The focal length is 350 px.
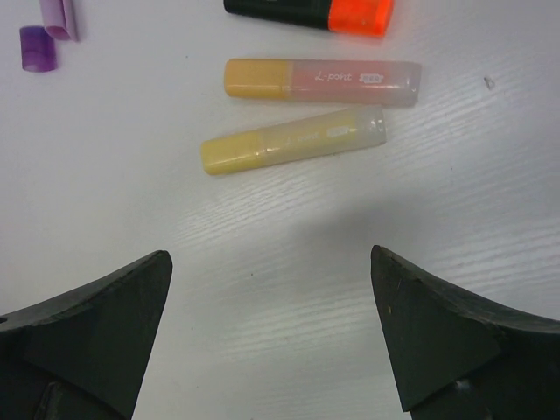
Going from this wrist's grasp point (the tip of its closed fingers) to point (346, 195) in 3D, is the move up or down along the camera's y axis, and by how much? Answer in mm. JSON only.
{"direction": "up", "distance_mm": 30}

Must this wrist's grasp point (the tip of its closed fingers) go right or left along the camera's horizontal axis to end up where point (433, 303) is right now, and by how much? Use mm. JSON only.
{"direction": "right", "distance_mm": 44}

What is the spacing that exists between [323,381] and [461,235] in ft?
0.43

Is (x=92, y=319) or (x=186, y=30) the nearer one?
(x=92, y=319)

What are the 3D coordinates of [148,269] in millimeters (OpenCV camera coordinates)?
(-48, 21, 125)

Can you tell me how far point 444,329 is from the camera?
82mm

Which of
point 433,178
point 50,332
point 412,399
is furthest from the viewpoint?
point 433,178

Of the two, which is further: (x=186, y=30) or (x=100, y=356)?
(x=186, y=30)

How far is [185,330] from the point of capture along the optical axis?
262 mm

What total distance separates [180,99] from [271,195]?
0.317 feet

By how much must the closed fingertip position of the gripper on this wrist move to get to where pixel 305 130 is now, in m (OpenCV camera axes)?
(0.020, -0.068, 0.058)

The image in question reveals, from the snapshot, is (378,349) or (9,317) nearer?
(9,317)

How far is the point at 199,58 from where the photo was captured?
239 mm

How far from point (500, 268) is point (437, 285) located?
0.12 m

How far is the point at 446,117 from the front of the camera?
19.5 cm

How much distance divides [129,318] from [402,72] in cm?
18.0

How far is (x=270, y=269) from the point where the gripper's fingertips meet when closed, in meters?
0.09

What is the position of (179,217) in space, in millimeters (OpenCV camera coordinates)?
(-75, 4, 255)

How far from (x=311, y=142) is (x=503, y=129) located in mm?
106

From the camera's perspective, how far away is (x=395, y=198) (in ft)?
0.68

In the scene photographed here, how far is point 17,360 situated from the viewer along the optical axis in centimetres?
6.4

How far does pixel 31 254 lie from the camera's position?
306 mm

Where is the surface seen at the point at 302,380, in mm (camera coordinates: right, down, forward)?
(14, 115, 237)

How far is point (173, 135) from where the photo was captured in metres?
0.25

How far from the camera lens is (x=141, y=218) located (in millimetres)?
266

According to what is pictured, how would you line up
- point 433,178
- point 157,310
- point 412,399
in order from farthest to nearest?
point 433,178, point 157,310, point 412,399

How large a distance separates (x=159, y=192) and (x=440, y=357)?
224mm
